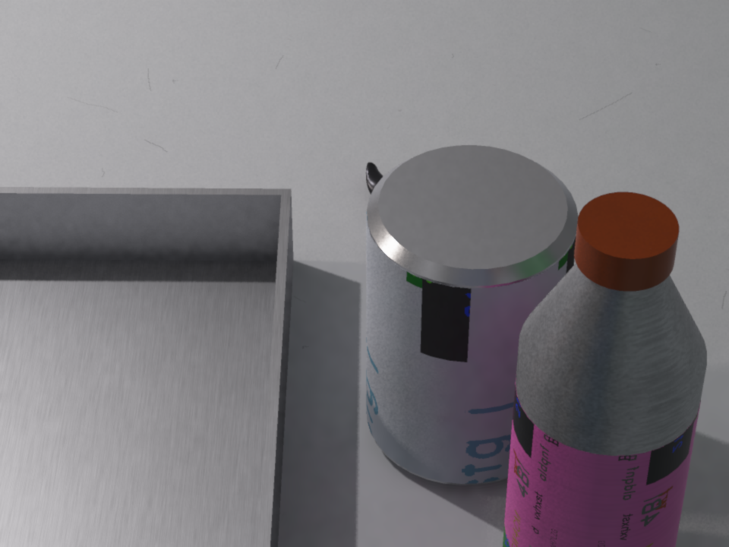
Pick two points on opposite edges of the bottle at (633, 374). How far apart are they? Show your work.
True span ~ 5.8 cm
Edges: (517, 365), (703, 380)
Span in the image = sqrt((703 - 517)**2 + (380 - 365)**2) = 187 px
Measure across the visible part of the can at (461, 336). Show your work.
True span ~ 12.6 cm
Edges: (449, 483), (478, 145)
Span in the image = sqrt((478 - 449)**2 + (483 - 145)**2) = 339 px
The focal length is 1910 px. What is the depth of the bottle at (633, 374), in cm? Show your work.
Distance from the camera = focal length * true span / span in the image = 1910 * 5.8 / 187 = 59.2 cm
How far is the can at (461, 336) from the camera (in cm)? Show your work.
Distance from the camera = focal length * true span / span in the image = 1910 * 12.6 / 339 = 71.0 cm
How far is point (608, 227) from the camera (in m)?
0.564
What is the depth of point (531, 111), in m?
0.882
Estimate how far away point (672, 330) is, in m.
0.578
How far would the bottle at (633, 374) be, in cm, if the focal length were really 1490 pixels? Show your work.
Distance from the camera = focal length * true span / span in the image = 1490 * 5.8 / 187 = 46.2 cm
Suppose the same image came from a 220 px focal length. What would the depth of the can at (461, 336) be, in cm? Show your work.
Distance from the camera = focal length * true span / span in the image = 220 * 12.6 / 339 = 8.2 cm
